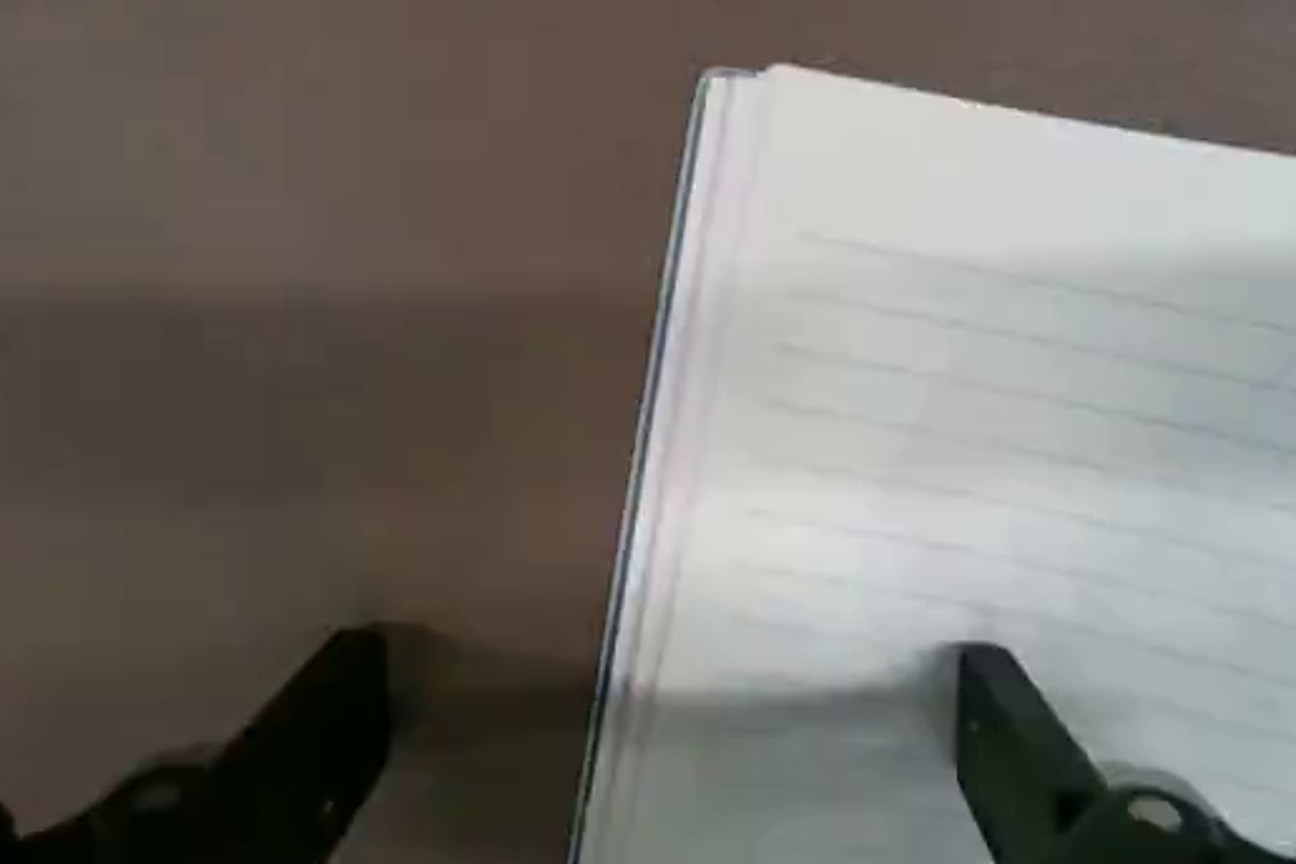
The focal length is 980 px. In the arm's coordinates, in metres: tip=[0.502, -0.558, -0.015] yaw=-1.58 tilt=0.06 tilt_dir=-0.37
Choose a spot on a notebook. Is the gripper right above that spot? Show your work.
Notebook: at (1154, 413)
Where the gripper would land: (678, 648)
Error right in the picture ≈ 0.068 m
Error up in the picture ≈ 0.041 m
Picture right, in the arm's axes = (cos(yaw), sin(yaw)) = (cos(-1.58), sin(-1.58)) = (-0.009, -1.000)
Picture up, in the arm's axes = (-sin(yaw), cos(yaw)) = (1.000, -0.009)
Move = error right × picture right + error up × picture up = 0.068 × (-0.009, -1.000) + 0.041 × (1.000, -0.009) = (0.040, -0.068) m
New position = tip + move = (0.502, -0.558) + (0.040, -0.068) = (0.542, -0.626) m
Distance to move = √(0.040² + (-0.068)²) = 0.079 m
Lined up (within 0.02 m)? 0.079 ≥ 0.02, so no
